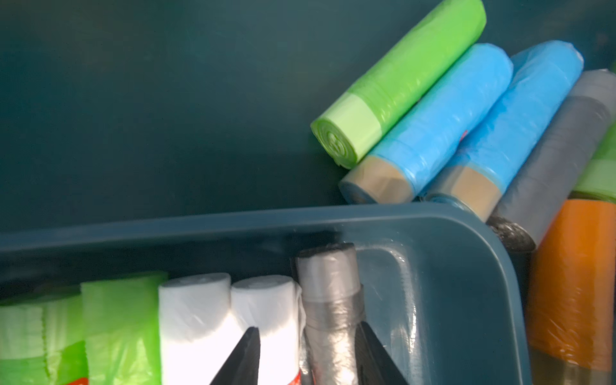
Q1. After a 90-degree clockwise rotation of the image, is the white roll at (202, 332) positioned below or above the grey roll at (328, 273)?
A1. above

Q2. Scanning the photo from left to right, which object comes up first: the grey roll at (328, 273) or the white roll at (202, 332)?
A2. the white roll

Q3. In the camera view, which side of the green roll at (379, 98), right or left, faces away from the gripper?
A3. right

